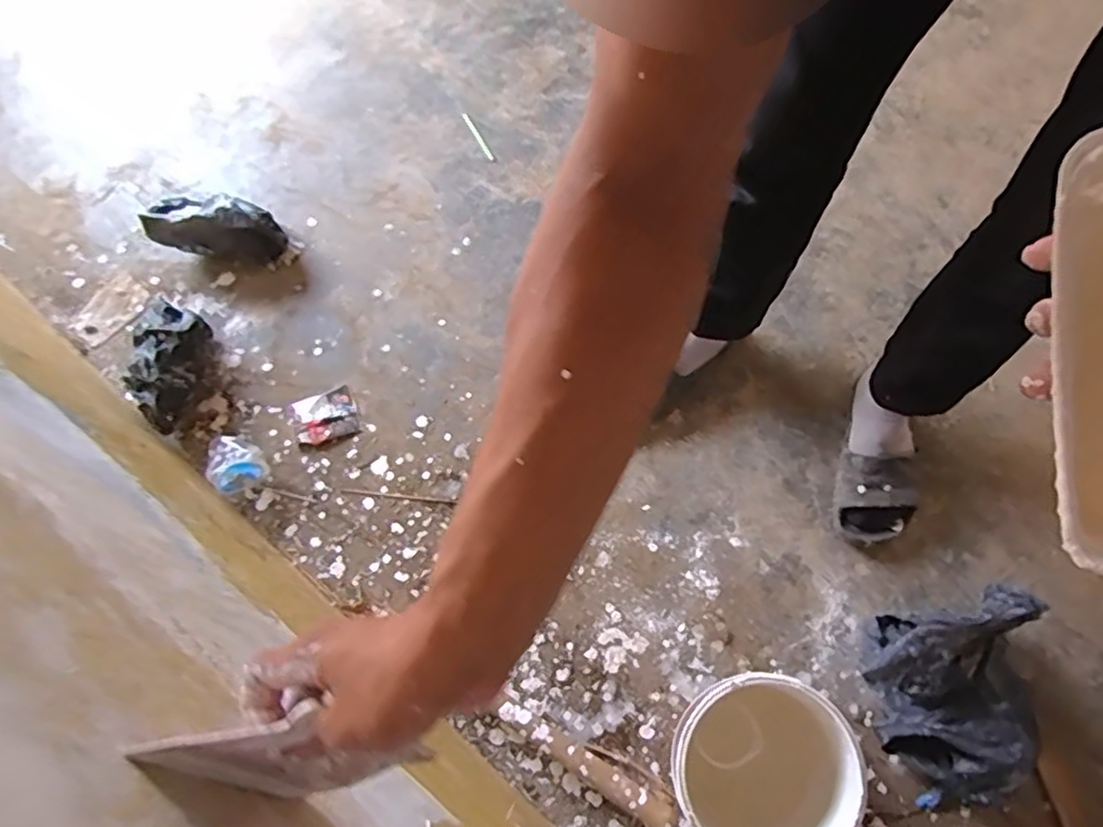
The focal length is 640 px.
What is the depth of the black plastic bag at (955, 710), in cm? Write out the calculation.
Opposite edges: (987, 586), (987, 803)
Real span ~ 23.5 cm
Span in pixels = 803 - 586 = 217 px
Depth = focal length * real span / span in pixels = 640 * 23.5 / 217 = 69.3 cm
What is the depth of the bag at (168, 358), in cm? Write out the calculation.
Opposite edges: (197, 314), (149, 422)
Real span ~ 17.7 cm
Span in pixels = sqrt((197 - 149)**2 + (422 - 314)**2) = 118 px
Depth = focal length * real span / span in pixels = 640 * 17.7 / 118 = 96.0 cm
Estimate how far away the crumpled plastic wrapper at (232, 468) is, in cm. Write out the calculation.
Opposite edges: (205, 469), (269, 469)
Real span ~ 9.2 cm
Span in pixels = 269 - 205 = 64 px
Depth = focal length * real span / span in pixels = 640 * 9.2 / 64 = 92.0 cm
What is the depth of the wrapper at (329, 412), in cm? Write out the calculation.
Opposite edges: (295, 428), (357, 407)
Real span ~ 9.9 cm
Span in pixels = sqrt((357 - 295)**2 + (428 - 407)**2) = 65 px
Depth = focal length * real span / span in pixels = 640 * 9.9 / 65 = 97.5 cm
